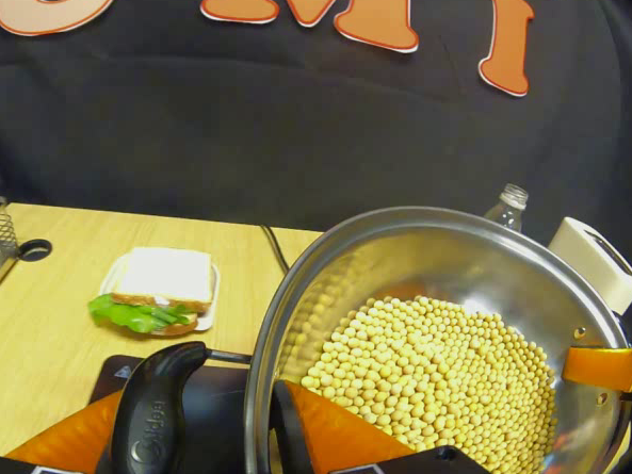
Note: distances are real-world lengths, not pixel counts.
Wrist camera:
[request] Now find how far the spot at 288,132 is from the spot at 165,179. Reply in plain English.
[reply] Roughly 21.7 cm in a straight line.
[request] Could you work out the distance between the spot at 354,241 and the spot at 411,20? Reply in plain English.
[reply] The distance is about 47.1 cm.
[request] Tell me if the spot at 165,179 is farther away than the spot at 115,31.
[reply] Yes.
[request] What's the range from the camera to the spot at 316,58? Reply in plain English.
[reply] I'd estimate 44.1 cm.
